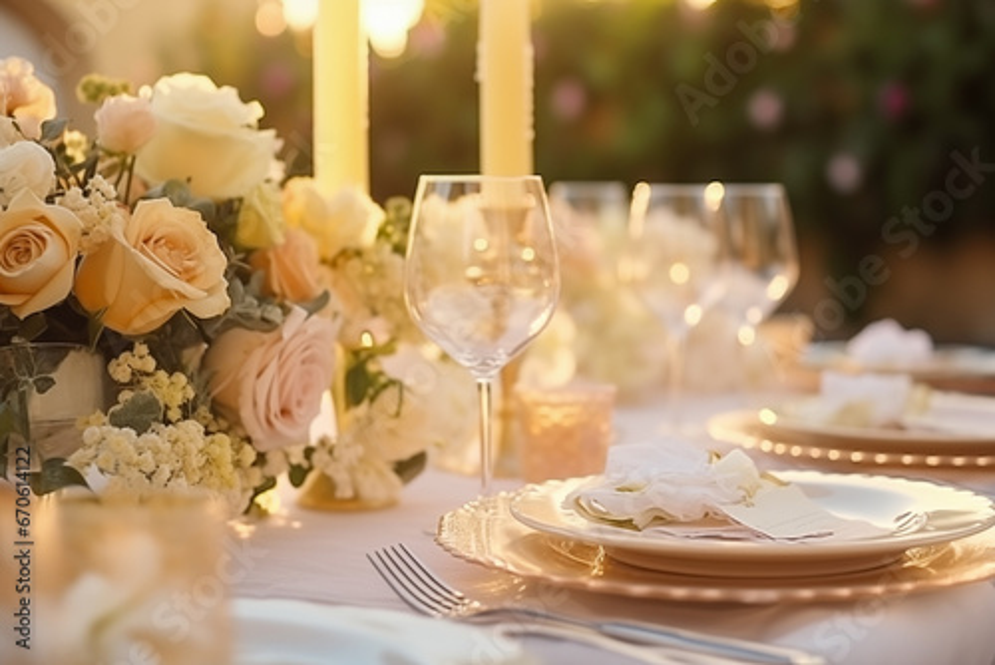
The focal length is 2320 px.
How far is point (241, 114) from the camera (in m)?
1.454
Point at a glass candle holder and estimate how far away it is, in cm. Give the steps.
Pixel: (564, 431)
Endpoints: (520, 470), (611, 385)
Apparent size = sqrt((611 - 520)**2 + (470 - 385)**2) = 125 px
Real size ~ 8.9 cm
Distance = focal length * real size / apparent size = 2320 * 8.9 / 125 = 165.2 cm
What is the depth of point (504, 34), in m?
1.735
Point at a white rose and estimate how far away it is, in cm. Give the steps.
Pixel: (205, 138)
Endpoints: (152, 108), (269, 172)
Apparent size = sqrt((269 - 152)**2 + (172 - 108)**2) = 133 px
Real size ~ 8.3 cm
Distance = focal length * real size / apparent size = 2320 * 8.3 / 133 = 144.8 cm
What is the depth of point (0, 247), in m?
1.304
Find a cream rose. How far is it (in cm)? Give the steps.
Pixel: (154, 269)
Endpoints: (76, 295), (219, 247)
Apparent size = sqrt((219 - 76)**2 + (295 - 247)**2) = 151 px
Real size ~ 8.8 cm
Distance = focal length * real size / apparent size = 2320 * 8.8 / 151 = 135.2 cm
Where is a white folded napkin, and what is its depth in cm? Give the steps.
Pixel: (705, 498)
Endpoints: (570, 494), (884, 530)
Apparent size = sqrt((884 - 570)**2 + (530 - 494)**2) = 316 px
Real size ~ 17.7 cm
Distance = focal length * real size / apparent size = 2320 * 17.7 / 316 = 129.9 cm
